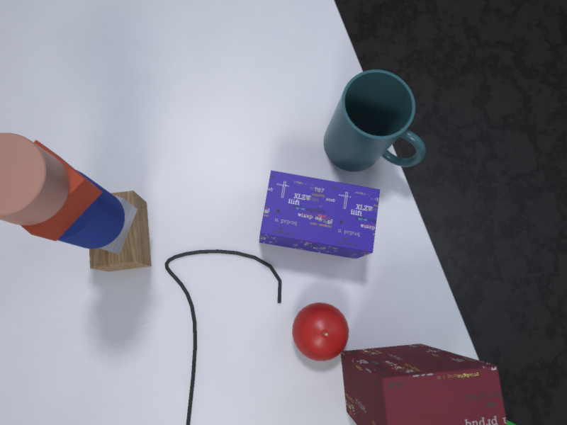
<question>Tell me: the box @ (420,387) or the mug @ (373,115), which is nearer the camera?</question>
<answer>Pretty sure it's the box.</answer>
<question>Please compute the straight-line distance between the mug @ (373,115) and point (346,337).</question>
<answer>Just about 26.4cm.</answer>
<question>Could you estimate how far point (368,127) is from the camera?</question>
<answer>Approximately 52.7cm.</answer>
<question>How far off is the box @ (420,387) from point (381,353)?</question>
<answer>Best guess: 11.5cm.</answer>
<question>What is the distance between the camera and point (137,0)?</question>
<answer>Roughly 54.3cm.</answer>
